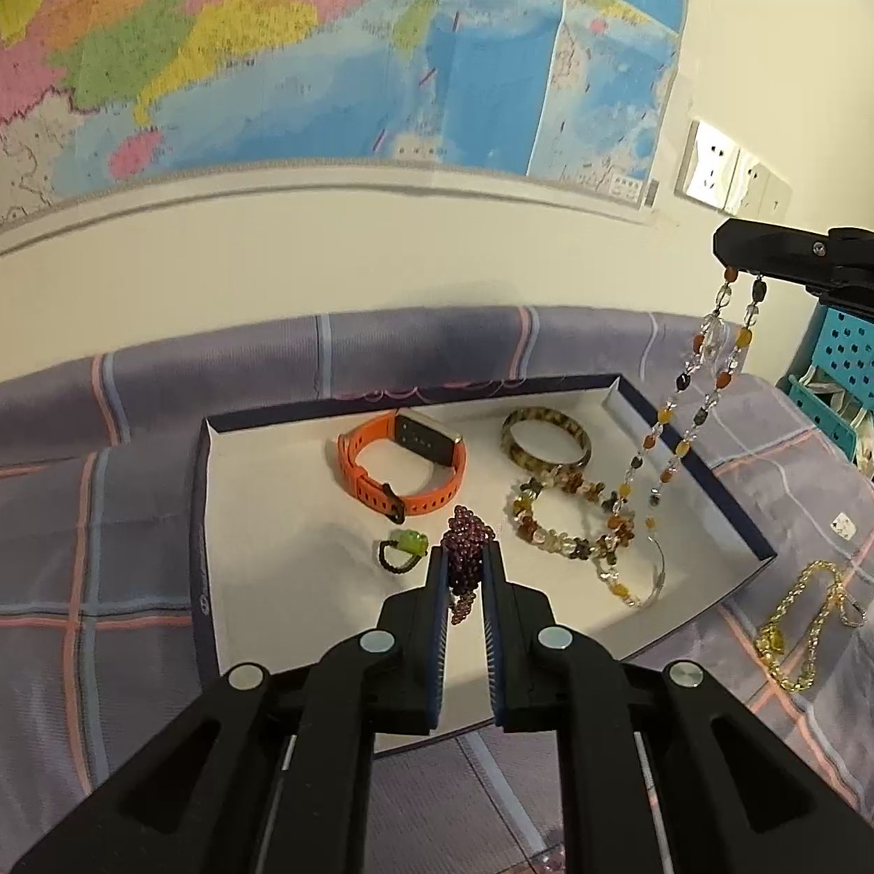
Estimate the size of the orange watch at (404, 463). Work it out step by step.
Actual size ≈ 6.8 cm
Edge pixels: (346, 486), (463, 441)
Size in pixels = sqrt((463 - 346)^2 + (486 - 441)^2) = 125 px
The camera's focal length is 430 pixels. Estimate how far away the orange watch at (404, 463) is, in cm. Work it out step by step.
Depth = focal length * actual size / size in pixels = 430 * 6.8 / 125 = 23.4 cm
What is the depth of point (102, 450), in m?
0.200
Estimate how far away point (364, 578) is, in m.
0.190
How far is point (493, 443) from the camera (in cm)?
27.3
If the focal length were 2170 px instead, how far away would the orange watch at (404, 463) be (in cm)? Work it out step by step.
Depth = focal length * actual size / size in pixels = 2170 * 6.8 / 125 = 118.0 cm
